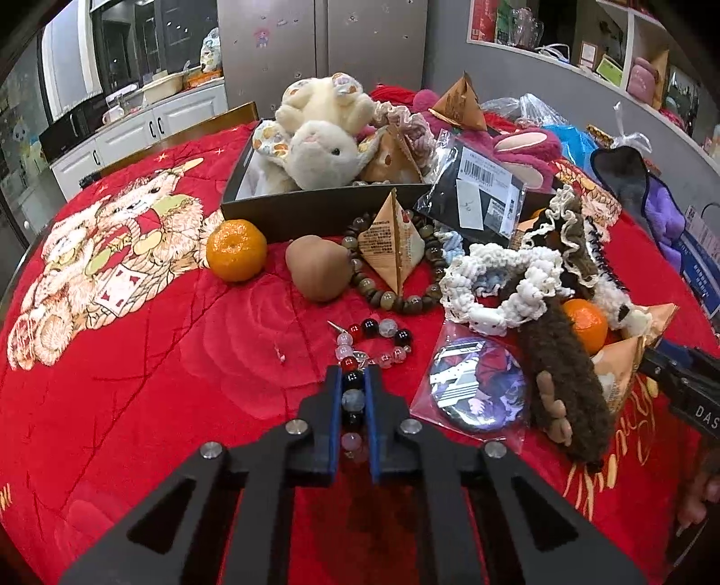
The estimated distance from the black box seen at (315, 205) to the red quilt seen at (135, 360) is 154mm.
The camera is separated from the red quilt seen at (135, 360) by 130mm.
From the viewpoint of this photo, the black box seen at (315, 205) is 170mm away.
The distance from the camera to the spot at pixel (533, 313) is 117mm.
